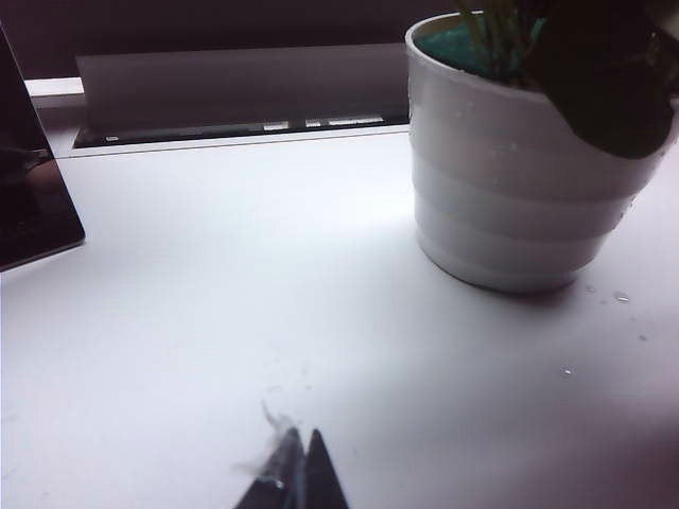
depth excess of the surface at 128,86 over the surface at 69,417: 27.1cm.
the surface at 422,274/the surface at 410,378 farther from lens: The surface at 422,274.
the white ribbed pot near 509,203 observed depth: 25.2cm.
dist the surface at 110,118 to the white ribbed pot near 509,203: 43.4cm.
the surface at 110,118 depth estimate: 50.6cm.
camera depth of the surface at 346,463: 21.2cm.
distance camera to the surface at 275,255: 32.7cm.
